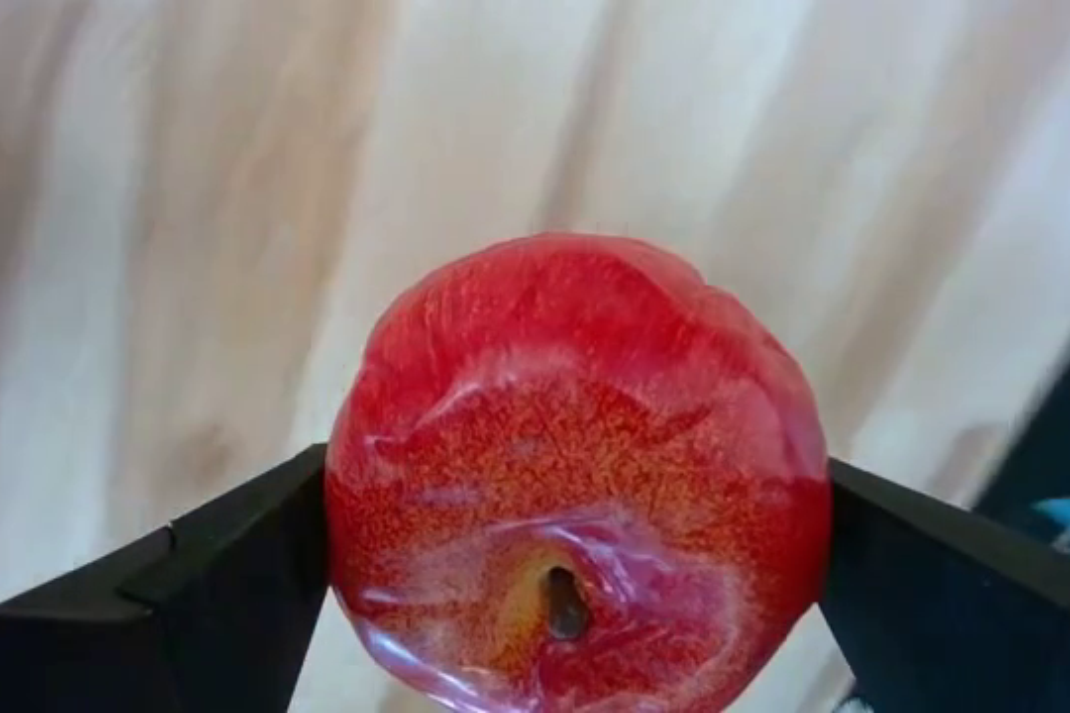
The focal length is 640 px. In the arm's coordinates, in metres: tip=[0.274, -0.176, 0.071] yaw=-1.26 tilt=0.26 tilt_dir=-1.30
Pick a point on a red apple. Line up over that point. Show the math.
Red apple: at (575, 476)
Where the gripper would land: (566, 474)
Offset right in the picture ≈ -0.008 m
Offset up in the picture ≈ 0.016 m
Picture right, in the arm's axes = (cos(yaw), sin(yaw)) = (cos(-1.26), sin(-1.26)) = (0.306, -0.952)
Picture up, in the arm's axes = (-sin(yaw), cos(yaw)) = (0.952, 0.306)
Move = offset right × picture right + offset up × picture up = -0.008 × (0.306, -0.952) + 0.016 × (0.952, 0.306) = (0.013, 0.013) m
Target = tip + move = (0.274, -0.176) + (0.013, 0.013) = (0.287, -0.163) m
Distance to move = √(0.013² + 0.013²) = 0.018 m
Lined up before the move (within 0.02 m)? 0.018 < 0.02, so yes
